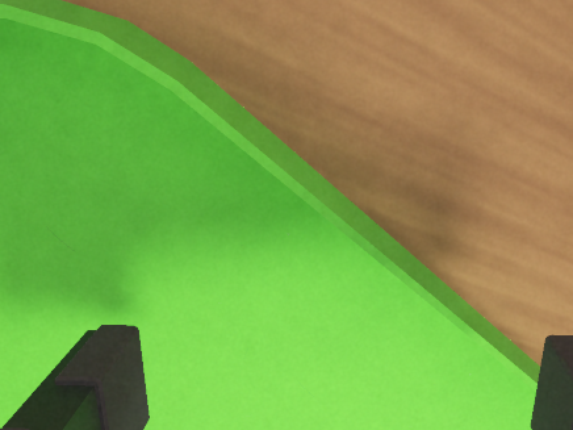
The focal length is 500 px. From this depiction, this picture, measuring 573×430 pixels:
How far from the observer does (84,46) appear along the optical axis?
115 mm

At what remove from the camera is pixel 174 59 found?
111 mm

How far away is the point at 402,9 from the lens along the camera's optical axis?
0.388 ft

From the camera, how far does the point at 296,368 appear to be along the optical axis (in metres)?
0.160

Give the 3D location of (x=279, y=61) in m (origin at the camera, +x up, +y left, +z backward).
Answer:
(0.038, 0.001, -0.122)

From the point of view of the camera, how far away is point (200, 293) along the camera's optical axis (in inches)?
5.72

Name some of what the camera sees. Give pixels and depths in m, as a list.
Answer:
- tray (214,280): 0.144 m

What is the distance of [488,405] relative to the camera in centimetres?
17.6

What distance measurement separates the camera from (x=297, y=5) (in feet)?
0.383

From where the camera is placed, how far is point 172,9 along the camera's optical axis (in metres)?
0.116
